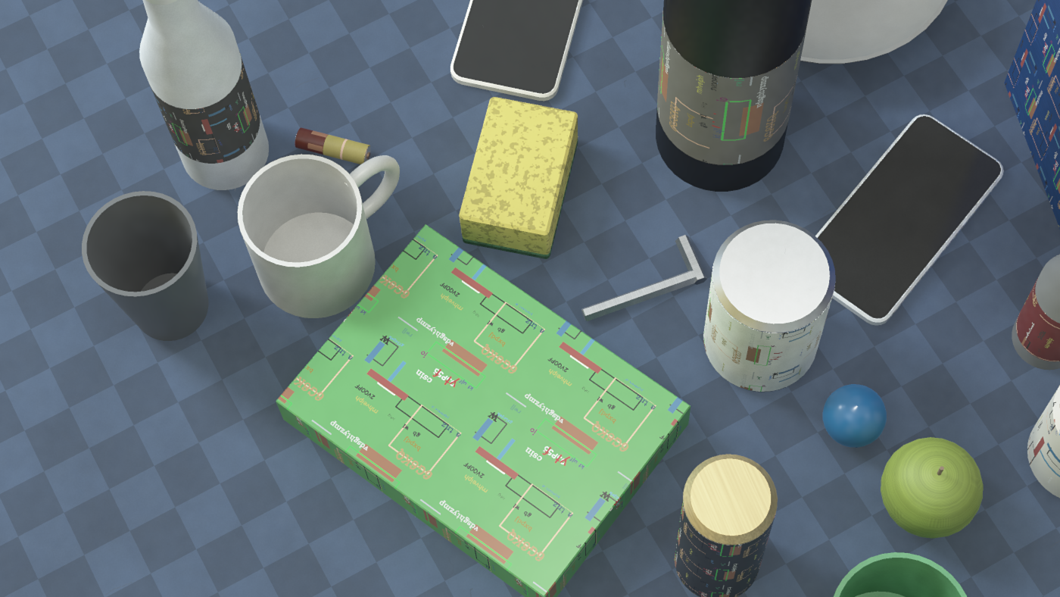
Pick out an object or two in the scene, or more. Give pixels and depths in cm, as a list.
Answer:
- hex key (655, 288): 129.8 cm
- mug (311, 226): 132.7 cm

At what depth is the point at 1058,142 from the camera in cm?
127.8

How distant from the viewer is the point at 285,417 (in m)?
1.27

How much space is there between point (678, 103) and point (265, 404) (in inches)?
12.95

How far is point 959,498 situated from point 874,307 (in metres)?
0.15

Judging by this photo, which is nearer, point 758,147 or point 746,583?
point 746,583

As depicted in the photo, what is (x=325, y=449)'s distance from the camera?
1267 mm

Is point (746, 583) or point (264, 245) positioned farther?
point (264, 245)

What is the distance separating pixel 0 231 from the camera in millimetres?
1337

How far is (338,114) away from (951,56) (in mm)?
425

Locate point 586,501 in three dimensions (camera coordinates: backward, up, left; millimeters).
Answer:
(-1214, -124, -35)

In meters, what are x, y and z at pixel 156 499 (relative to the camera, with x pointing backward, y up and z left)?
(-1.260, -0.128, 0.238)

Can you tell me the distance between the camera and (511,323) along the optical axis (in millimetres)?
1261

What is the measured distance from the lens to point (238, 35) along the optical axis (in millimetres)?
1391

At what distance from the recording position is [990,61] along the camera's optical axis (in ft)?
4.48

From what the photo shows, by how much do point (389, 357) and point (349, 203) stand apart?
111mm

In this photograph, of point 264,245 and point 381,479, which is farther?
point 264,245

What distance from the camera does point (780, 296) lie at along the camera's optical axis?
1.18 meters
